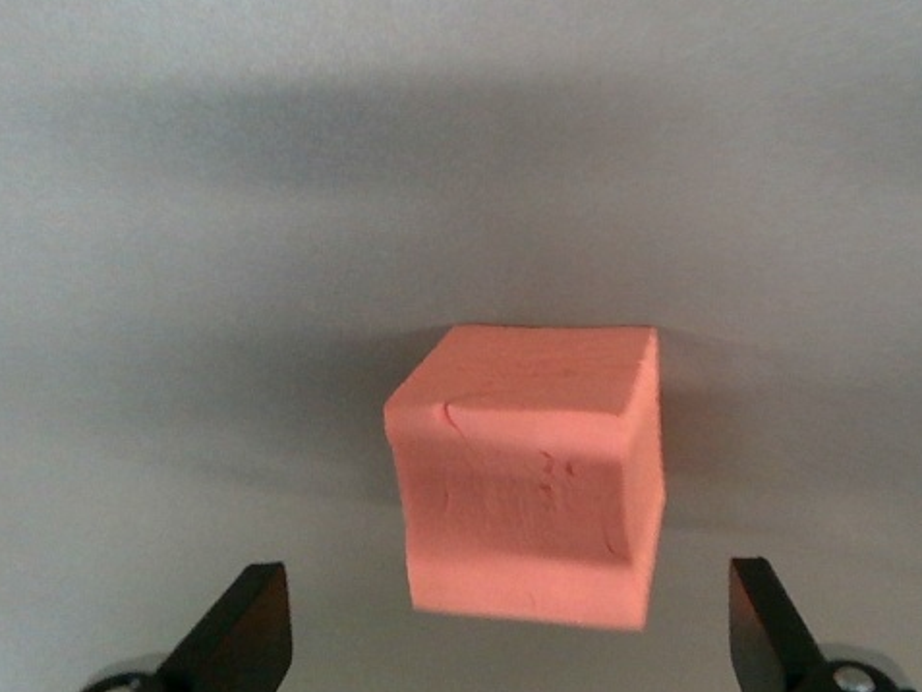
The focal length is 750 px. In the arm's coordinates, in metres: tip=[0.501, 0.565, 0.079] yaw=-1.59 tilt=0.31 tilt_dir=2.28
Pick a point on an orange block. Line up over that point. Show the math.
Orange block: at (530, 476)
Spot straight below the gripper: (524, 539)
Error right in the image ≈ 0.002 m
Error up in the image ≈ 0.017 m
Image right, in the arm's axes = (cos(yaw), sin(yaw)) = (cos(-1.59), sin(-1.59)) = (-0.019, -1.000)
Image up, in the arm's axes = (-sin(yaw), cos(yaw)) = (1.000, -0.019)
Move = error right * image right + error up * image up = 0.002 * (-0.019, -1.000) + 0.017 * (1.000, -0.019) = (0.017, -0.002) m
Goal = tip + move = (0.501, 0.565) + (0.017, -0.002) = (0.518, 0.563) m
Distance to move = sqrt(0.017^2 + (-0.002)^2) = 0.017 m
Already lined up (within 0.02 m)? 0.017 < 0.02, so yes
